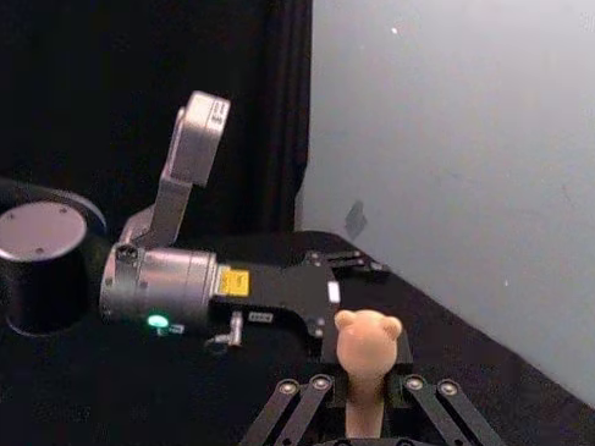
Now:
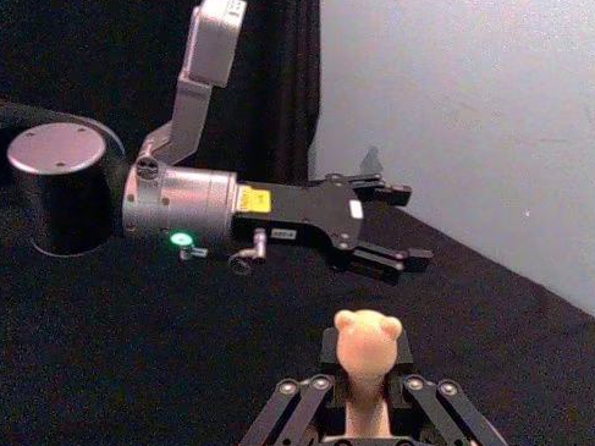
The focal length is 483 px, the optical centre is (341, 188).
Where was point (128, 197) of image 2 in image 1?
[107, 281]
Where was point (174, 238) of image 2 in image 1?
[150, 321]
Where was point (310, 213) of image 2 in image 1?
[288, 296]
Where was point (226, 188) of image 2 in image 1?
[205, 270]
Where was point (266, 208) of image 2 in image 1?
[245, 290]
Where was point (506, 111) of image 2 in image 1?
[488, 180]
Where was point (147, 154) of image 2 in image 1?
[127, 241]
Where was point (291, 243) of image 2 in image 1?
[268, 326]
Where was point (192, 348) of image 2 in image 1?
[165, 425]
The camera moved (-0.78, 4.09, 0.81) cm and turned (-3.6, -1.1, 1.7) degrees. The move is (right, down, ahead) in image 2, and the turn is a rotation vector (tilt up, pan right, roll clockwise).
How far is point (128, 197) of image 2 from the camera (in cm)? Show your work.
Same point in image 1: (107, 281)
Lens distortion: small
Corrected for the turn = (107, 281) rotated by (3.6, 1.1, -1.7) degrees = (123, 256)
Disparity in y = 256 - 197 = 59 px
Pixels from centre = 256 - 188 = 68 px
Depth = (focal length · move down - pixels from centre · move ahead) / disparity = (483 · 4.09 - 68 · 0.81) / 59 = (1975.47 - 55.08) / 59 = 1920.39 / 59 = 32.5 cm
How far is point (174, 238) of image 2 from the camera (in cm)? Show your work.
Same point in image 1: (150, 321)
Lens distortion: small
Corrected for the turn = (150, 321) rotated by (3.6, 1.1, -1.7) degrees = (167, 293)
Disparity in y = 293 - 238 = 55 px
Pixels from centre = 293 - 188 = 105 px
Depth = (focal length · move down - pixels from centre · move ahead) / disparity = (483 · 4.09 - 105 · 0.81) / 55 = (1975.47 - 85.05) / 55 = 1890.42 / 55 = 34.4 cm
